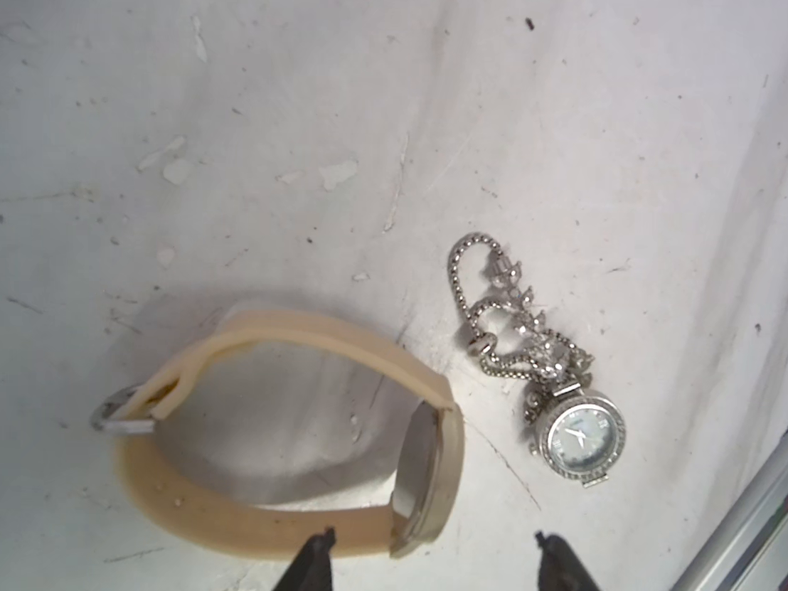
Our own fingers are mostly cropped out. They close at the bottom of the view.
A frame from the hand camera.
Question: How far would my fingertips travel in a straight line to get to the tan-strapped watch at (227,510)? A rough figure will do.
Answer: 6 cm

